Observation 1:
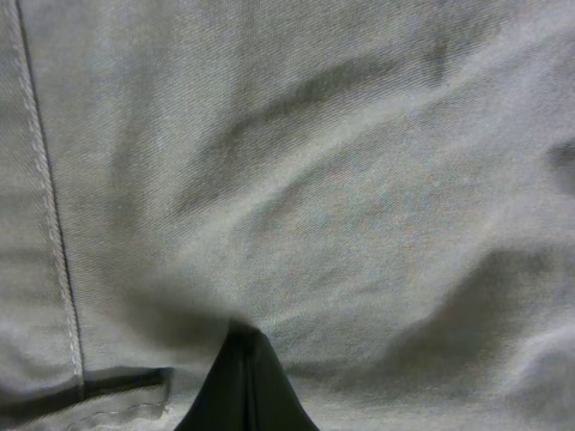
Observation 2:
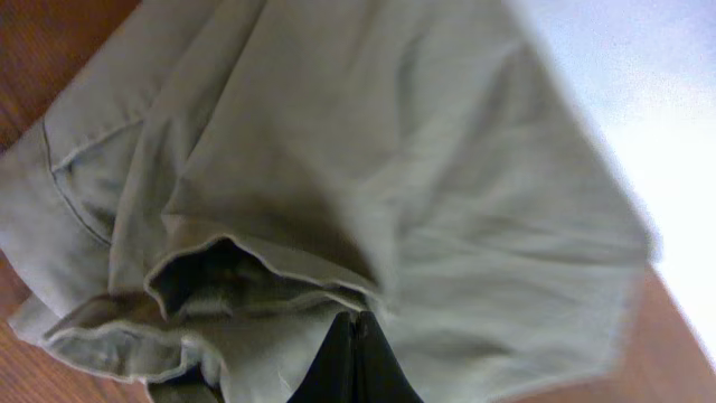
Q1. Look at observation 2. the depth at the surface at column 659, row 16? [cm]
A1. 27.6

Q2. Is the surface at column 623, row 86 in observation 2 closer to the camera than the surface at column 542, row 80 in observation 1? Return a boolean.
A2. False

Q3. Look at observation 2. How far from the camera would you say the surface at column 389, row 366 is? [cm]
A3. 6.5

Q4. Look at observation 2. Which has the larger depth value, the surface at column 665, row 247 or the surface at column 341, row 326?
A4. surface at column 665, row 247

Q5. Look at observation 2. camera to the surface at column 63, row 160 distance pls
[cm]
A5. 14.9

